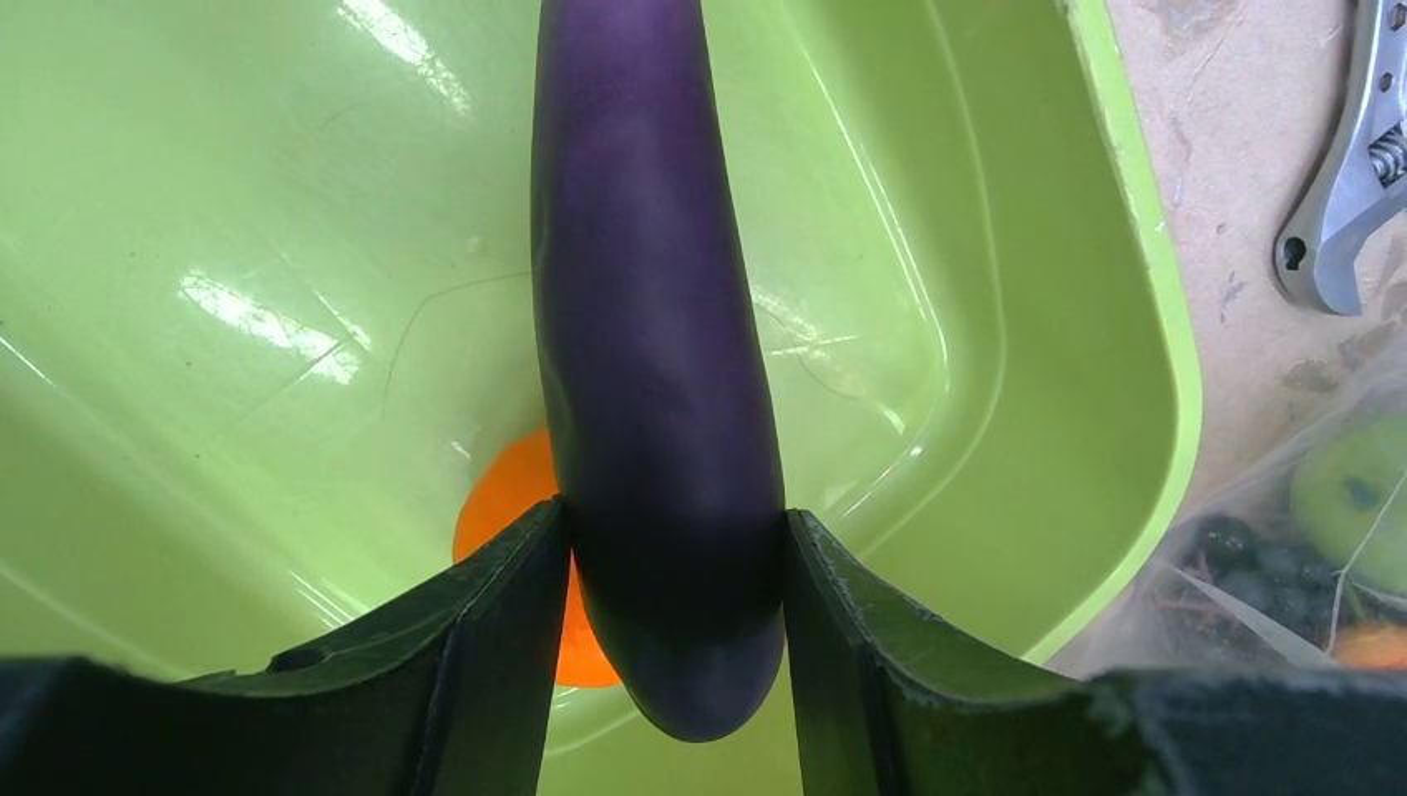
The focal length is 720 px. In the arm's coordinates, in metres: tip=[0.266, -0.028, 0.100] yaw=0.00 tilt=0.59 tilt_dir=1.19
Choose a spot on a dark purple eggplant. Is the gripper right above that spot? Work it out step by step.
Dark purple eggplant: at (661, 427)
Where the gripper would land: (677, 519)
Error right in the image ≈ -0.005 m
Error up in the image ≈ 0.024 m
Image right, in the arm's axes = (cos(yaw), sin(yaw)) = (cos(0.00), sin(0.00)) = (1.000, 0.000)
Image up, in the arm's axes = (-sin(yaw), cos(yaw)) = (0.000, 1.000)
Move = error right * image right + error up * image up = -0.005 * (1.000, 0.000) + 0.024 * (0.000, 1.000) = (-0.005, 0.024) m
Goal = tip + move = (0.266, -0.028) + (-0.005, 0.024) = (0.261, -0.004) m
Length of the move = sqrt((-0.005)^2 + 0.024^2) = 0.025 m
Lined up (within 0.02 m)? 0.025 >= 0.02, so no
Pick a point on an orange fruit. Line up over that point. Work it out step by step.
Orange fruit: at (515, 485)
Where the gripper would land: (677, 519)
Error right in the image ≈ -0.034 m
Error up in the image ≈ -0.011 m, after correcting for the viewing angle (in raw pixels, the point is above the landing spot)
Image right, in the arm's axes = (cos(yaw), sin(yaw)) = (cos(0.00), sin(0.00)) = (1.000, 0.000)
Image up, in the arm's axes = (-sin(yaw), cos(yaw)) = (0.000, 1.000)
Move = error right * image right + error up * image up = -0.034 * (1.000, 0.000) + (-0.011) * (0.000, 1.000) = (-0.034, -0.011) m
Goal = tip + move = (0.266, -0.028) + (-0.034, -0.011) = (0.232, -0.039) m
Length of the move = sqrt((-0.034)^2 + (-0.011)^2) = 0.036 m
Lined up before moving (within 0.02 m)? 0.036 >= 0.02, so no
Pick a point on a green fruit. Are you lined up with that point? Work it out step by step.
Green fruit: at (1351, 471)
Where the gripper would land: (677, 519)
Error right in the image ≈ 0.291 m
Error up in the image ≈ -0.043 m, after correcting for the viewing angle (in raw pixels, the point is above the landing spot)
Image right, in the arm's axes = (cos(yaw), sin(yaw)) = (cos(0.00), sin(0.00)) = (1.000, 0.000)
Image up, in the arm's axes = (-sin(yaw), cos(yaw)) = (0.000, 1.000)
Move = error right * image right + error up * image up = 0.291 * (1.000, 0.000) + (-0.043) * (0.000, 1.000) = (0.291, -0.043) m
Goal = tip + move = (0.266, -0.028) + (0.291, -0.043) = (0.557, -0.071) m
Length of the move = sqrt(0.291^2 + (-0.043)^2) = 0.294 m
Lined up (within 0.02 m)? 0.294 >= 0.02, so no
